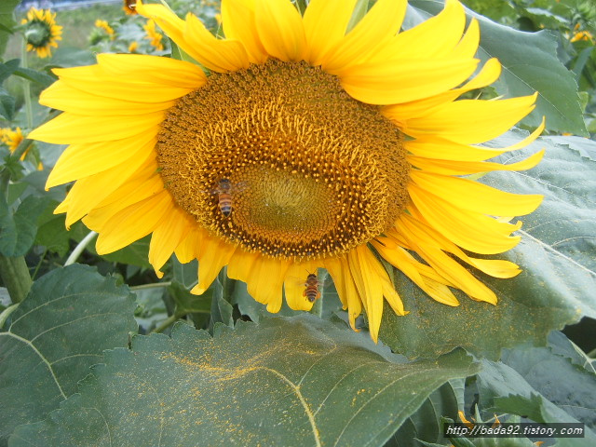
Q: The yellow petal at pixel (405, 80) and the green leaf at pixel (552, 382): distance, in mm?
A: 168 millimetres
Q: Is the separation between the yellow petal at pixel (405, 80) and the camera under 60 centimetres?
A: Yep
